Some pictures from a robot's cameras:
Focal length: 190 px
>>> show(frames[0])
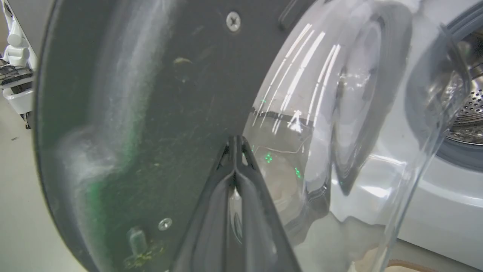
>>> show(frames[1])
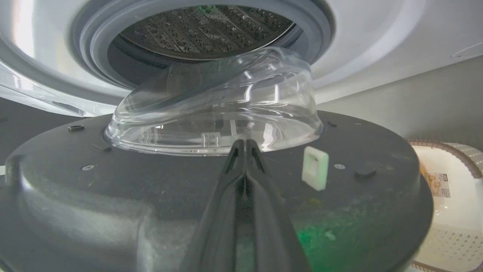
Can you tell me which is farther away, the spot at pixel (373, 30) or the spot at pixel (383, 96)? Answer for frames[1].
spot at pixel (383, 96)
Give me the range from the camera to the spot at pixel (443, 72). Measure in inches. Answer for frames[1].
14.4
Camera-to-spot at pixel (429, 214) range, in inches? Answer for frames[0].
16.8
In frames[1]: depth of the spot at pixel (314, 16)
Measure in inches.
7.3
